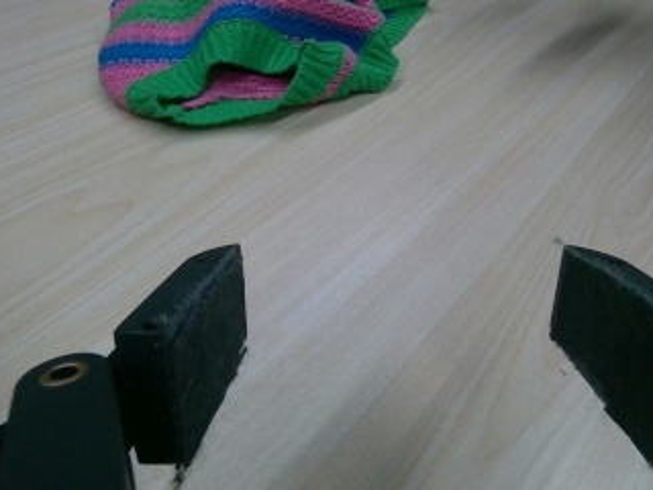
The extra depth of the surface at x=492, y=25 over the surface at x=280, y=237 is 123mm.
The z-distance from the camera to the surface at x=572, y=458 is 129mm.
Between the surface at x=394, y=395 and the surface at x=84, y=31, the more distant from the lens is the surface at x=84, y=31.
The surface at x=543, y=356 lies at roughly 149mm from the camera.
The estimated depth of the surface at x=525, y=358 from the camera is 149mm.
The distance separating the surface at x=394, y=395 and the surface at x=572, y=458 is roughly 57mm.
